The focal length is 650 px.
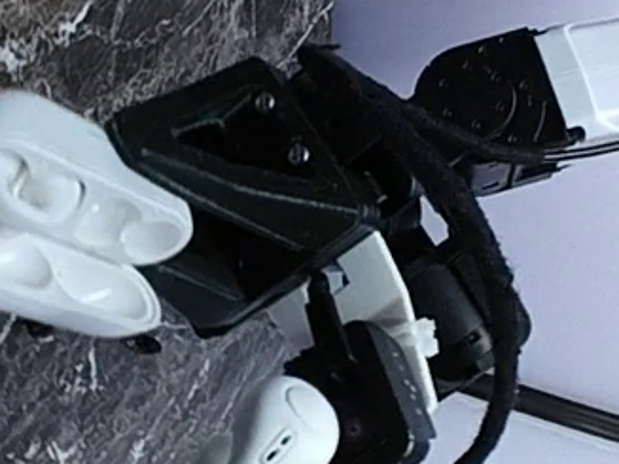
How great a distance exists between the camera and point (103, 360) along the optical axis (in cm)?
43.2

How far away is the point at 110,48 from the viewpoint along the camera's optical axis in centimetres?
33.7

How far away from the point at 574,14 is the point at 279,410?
632 millimetres

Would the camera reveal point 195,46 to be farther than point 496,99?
Yes

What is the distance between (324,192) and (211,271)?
0.141 ft

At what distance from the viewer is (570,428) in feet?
2.952

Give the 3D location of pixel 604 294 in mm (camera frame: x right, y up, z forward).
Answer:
(385, -84, 786)

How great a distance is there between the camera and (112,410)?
1.529 ft

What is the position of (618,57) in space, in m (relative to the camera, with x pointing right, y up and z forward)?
(0.143, 0.076, 0.268)

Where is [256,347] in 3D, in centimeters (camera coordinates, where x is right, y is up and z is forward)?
(-6.0, -13.5, 74.8)

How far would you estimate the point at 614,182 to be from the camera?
0.694 meters

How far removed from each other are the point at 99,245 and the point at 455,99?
18.1cm

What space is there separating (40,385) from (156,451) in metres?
0.227

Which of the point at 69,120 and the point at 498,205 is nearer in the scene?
the point at 69,120

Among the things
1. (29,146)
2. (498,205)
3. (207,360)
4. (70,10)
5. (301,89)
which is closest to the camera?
(29,146)

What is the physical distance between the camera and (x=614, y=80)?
0.876 ft

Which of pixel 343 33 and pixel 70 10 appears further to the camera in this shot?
pixel 343 33

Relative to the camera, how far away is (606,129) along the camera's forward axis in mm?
269

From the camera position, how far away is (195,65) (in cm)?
42.9

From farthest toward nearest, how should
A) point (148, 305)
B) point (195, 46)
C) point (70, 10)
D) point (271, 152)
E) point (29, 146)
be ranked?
point (195, 46) > point (70, 10) > point (271, 152) > point (148, 305) > point (29, 146)

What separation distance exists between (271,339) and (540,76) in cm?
57.8

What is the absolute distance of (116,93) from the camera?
354 mm

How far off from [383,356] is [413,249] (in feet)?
0.338
